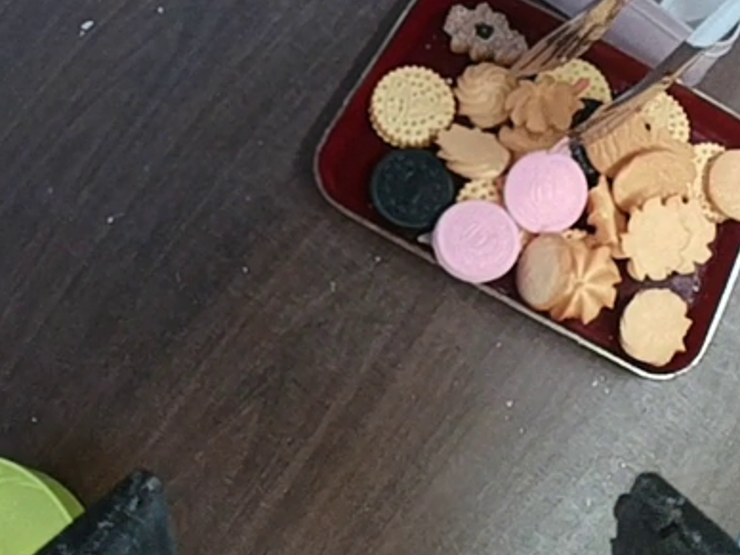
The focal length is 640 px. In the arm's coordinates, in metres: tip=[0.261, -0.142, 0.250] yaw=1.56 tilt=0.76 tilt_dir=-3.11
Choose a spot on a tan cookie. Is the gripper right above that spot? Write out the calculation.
Tan cookie: at (657, 323)
Going straight down, the gripper lands at: (411, 432)
Error right in the picture: about 0.132 m
Error up in the picture: about 0.052 m
Picture right, in the arm's axes = (cos(yaw), sin(yaw)) = (cos(1.56), sin(1.56)) = (0.011, 1.000)
Picture up, in the arm's axes = (-sin(yaw), cos(yaw)) = (-1.000, 0.011)
Move = error right * picture right + error up * picture up = 0.132 * (0.011, 1.000) + 0.052 * (-1.000, 0.011) = (-0.051, 0.133) m
Target = tip + move = (0.261, -0.142) + (-0.051, 0.133) = (0.210, -0.009) m
Length of the move = sqrt((-0.051)^2 + 0.133^2) = 0.142 m
Lined up (within 0.02 m)? 0.142 >= 0.02, so no
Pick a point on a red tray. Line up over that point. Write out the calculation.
Red tray: at (351, 151)
Going straight down, the gripper lands at: (411, 432)
Error right in the picture: about -0.033 m
Error up in the picture: about 0.153 m
Picture right, in the arm's axes = (cos(yaw), sin(yaw)) = (cos(1.56), sin(1.56)) = (0.011, 1.000)
Picture up, in the arm's axes = (-sin(yaw), cos(yaw)) = (-1.000, 0.011)
Move = error right * picture right + error up * picture up = -0.033 * (0.011, 1.000) + 0.153 * (-1.000, 0.011) = (-0.153, -0.031) m
Target = tip + move = (0.261, -0.142) + (-0.153, -0.031) = (0.108, -0.173) m
Length of the move = sqrt((-0.153)^2 + (-0.031)^2) = 0.156 m
Already lined up (within 0.02 m)? 0.156 >= 0.02, so no
